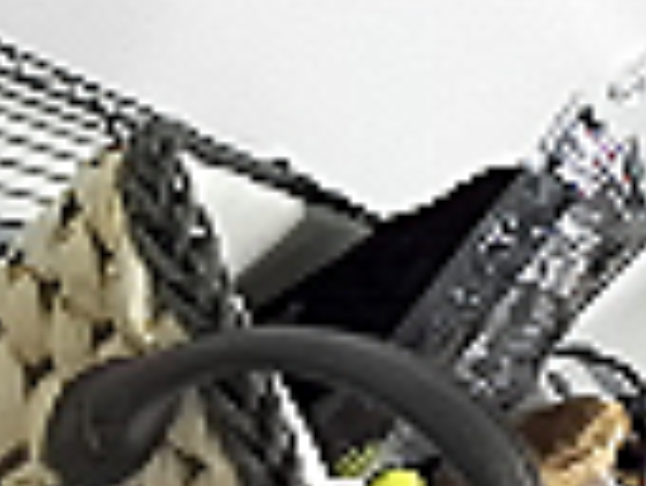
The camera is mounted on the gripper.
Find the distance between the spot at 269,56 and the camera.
That's 83.5 cm.
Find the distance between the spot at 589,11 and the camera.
That's 114.2 cm.
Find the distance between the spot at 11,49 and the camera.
That's 63.2 cm.
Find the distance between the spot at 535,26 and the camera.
That's 109.3 cm.
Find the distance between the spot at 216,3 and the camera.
That's 73.8 cm.
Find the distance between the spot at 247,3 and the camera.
That's 75.7 cm.
